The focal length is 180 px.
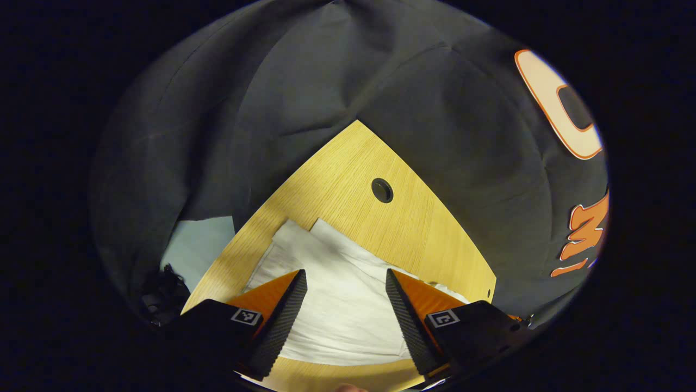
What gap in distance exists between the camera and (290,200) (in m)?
0.245

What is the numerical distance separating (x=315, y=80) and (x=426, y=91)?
8.41 inches

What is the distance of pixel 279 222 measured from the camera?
22.3cm

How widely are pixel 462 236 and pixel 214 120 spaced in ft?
2.640

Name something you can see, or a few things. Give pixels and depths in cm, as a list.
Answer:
- pale wood-grain worktop (380, 228): 31.2 cm

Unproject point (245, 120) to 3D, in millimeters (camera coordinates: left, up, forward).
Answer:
(207, 183, 277)

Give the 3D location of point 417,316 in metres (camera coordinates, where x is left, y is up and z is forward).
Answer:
(-0.038, -0.071, 0.068)

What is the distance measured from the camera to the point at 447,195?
447 millimetres

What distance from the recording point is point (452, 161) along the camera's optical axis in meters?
0.357

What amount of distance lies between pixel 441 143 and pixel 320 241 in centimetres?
34.7

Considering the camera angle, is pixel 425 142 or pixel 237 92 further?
pixel 425 142

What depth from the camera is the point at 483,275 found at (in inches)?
20.03

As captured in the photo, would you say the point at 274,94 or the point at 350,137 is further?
the point at 350,137

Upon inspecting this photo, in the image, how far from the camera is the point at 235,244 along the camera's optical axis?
18.0 centimetres

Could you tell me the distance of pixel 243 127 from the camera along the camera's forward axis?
0.951 feet

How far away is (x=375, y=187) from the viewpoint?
34.9 cm

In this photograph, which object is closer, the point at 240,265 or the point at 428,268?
the point at 240,265

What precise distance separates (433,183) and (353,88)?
346mm
